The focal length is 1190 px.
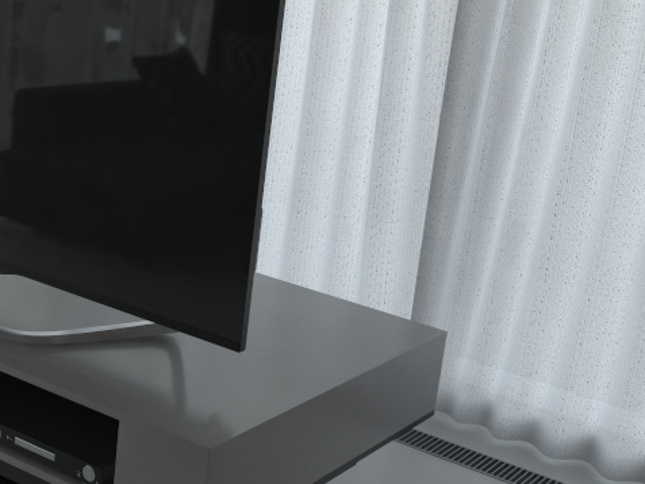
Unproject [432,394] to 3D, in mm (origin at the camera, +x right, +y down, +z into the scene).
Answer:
(243, 338, 2665)

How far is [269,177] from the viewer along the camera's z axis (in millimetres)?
3679

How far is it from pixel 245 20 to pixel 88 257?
0.58m

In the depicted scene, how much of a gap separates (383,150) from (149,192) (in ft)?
4.43

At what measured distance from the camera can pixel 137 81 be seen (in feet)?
7.05

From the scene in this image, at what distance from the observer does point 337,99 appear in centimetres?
354

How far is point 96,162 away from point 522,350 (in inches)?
58.4

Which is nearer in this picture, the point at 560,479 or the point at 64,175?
the point at 64,175

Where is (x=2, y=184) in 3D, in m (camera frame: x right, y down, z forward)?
(-0.64, -0.11, 2.37)

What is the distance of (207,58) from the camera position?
206cm

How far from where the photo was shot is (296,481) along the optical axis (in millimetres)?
2211

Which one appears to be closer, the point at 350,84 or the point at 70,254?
the point at 70,254

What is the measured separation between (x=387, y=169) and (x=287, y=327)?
3.33 feet

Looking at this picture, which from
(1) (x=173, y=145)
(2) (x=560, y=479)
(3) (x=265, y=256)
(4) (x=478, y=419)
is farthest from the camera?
(3) (x=265, y=256)

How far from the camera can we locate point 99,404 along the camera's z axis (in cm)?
204

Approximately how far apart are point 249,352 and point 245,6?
2.35ft

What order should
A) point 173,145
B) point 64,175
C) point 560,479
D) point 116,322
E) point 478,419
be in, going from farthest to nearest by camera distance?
point 478,419 → point 560,479 → point 116,322 → point 64,175 → point 173,145

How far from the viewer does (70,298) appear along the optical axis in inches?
100

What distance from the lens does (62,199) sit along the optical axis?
90.3 inches

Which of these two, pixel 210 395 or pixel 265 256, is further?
pixel 265 256

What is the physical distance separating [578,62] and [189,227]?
4.56 ft

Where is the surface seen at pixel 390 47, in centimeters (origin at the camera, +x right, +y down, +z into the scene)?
(19, -54, 334)

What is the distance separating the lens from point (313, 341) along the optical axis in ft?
8.13
